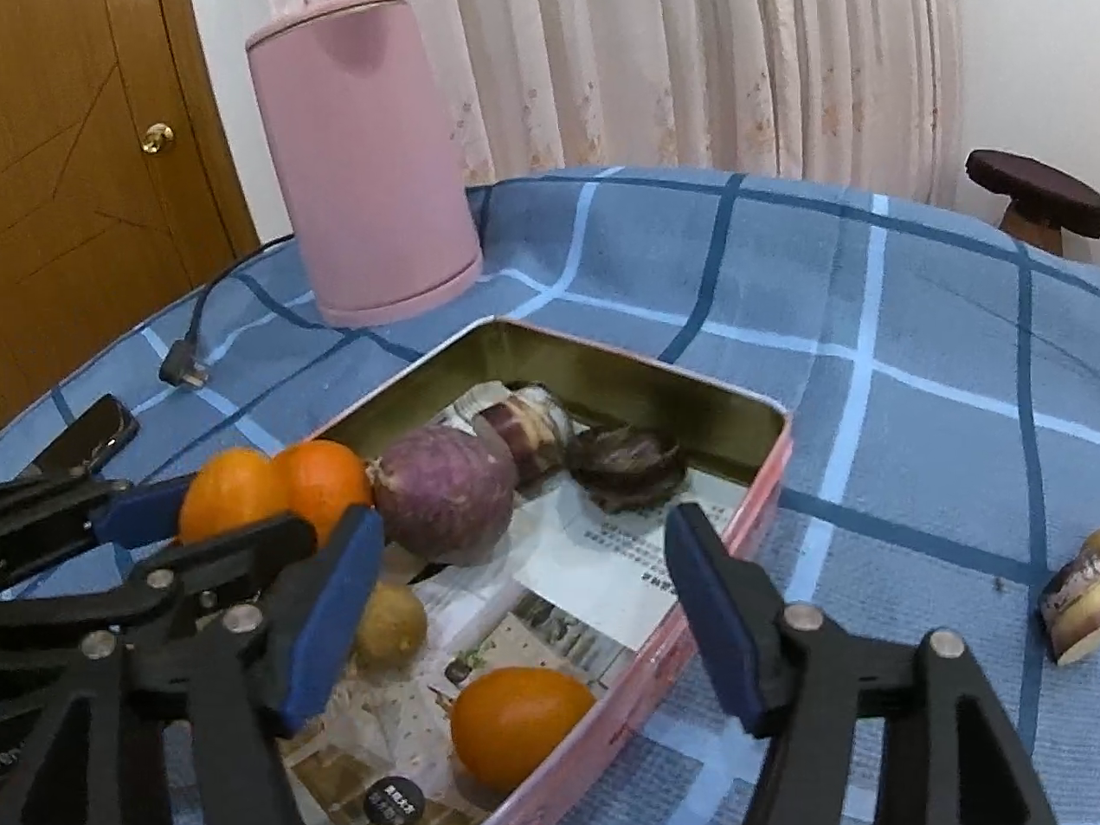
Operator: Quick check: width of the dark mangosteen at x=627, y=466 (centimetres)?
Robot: around 4.3 cm
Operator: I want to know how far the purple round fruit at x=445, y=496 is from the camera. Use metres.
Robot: around 0.166 m
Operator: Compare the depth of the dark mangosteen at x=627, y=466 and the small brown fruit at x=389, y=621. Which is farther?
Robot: the dark mangosteen
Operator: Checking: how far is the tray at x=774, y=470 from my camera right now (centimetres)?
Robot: around 14.9 cm
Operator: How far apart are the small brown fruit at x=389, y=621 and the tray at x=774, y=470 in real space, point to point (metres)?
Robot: around 0.127 m
